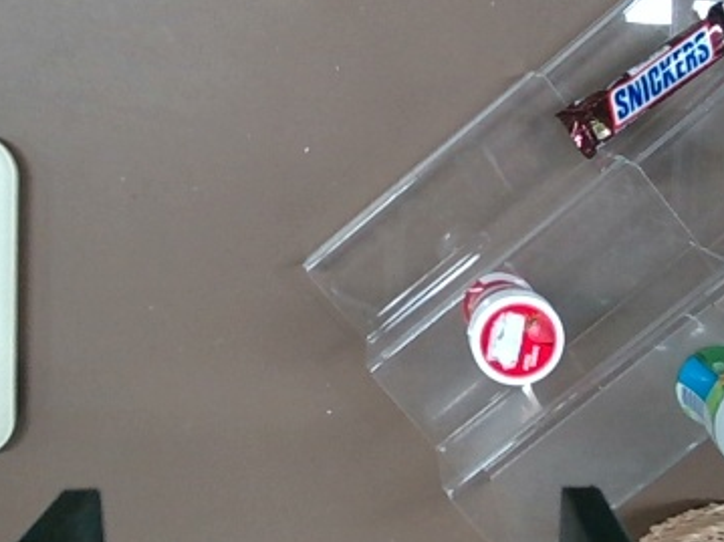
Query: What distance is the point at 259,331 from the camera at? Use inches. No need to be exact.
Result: 24 inches
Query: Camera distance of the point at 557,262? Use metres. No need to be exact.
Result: 0.59 metres
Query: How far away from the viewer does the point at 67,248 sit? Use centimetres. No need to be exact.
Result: 62 centimetres
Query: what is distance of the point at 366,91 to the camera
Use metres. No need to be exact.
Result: 0.58 metres
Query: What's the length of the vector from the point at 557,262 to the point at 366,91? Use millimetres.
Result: 191 millimetres
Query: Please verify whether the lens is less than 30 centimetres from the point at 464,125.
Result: nope
